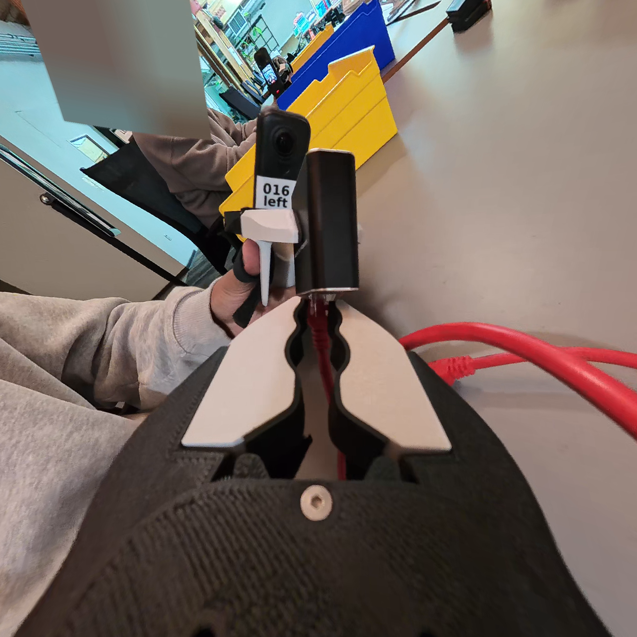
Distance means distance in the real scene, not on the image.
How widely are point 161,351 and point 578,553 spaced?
1.199 feet

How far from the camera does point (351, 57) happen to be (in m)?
0.374

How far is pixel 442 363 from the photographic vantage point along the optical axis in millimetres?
161

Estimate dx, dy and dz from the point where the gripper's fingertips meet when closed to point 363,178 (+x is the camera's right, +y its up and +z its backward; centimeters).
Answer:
(6.4, 19.2, -23.4)

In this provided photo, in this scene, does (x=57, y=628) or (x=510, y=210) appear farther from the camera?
(x=510, y=210)

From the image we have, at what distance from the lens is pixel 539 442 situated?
0.406ft

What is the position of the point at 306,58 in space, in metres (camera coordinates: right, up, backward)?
(-0.050, 1.048, -1.079)

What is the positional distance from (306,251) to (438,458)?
87 mm

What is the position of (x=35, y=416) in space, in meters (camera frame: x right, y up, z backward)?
(-0.256, -0.089, -0.243)

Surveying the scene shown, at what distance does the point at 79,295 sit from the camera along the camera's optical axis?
398.0 cm

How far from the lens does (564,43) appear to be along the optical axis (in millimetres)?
263

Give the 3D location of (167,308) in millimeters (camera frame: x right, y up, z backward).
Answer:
(-182, 12, -322)

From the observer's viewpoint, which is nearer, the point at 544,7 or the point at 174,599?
the point at 174,599

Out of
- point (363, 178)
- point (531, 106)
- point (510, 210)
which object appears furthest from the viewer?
point (363, 178)

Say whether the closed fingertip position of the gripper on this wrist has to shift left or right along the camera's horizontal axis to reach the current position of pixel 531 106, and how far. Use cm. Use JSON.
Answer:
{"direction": "right", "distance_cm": 19.6}

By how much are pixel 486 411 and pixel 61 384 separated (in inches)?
15.49

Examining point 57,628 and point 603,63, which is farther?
point 603,63

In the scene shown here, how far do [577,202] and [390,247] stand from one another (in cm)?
13.2

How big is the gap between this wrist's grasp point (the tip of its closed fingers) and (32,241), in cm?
506.5

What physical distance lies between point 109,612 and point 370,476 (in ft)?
0.152

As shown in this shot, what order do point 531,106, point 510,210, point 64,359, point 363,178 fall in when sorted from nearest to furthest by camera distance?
point 510,210 → point 531,106 → point 64,359 → point 363,178

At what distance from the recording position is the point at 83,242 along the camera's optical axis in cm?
360.9

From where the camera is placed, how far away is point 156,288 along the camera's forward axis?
4241mm

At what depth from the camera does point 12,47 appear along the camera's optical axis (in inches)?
137.06

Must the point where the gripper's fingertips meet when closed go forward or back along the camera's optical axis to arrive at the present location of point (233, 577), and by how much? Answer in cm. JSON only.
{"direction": "back", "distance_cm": 10.4}

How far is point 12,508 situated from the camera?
0.205m

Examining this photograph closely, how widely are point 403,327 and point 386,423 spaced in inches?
5.66
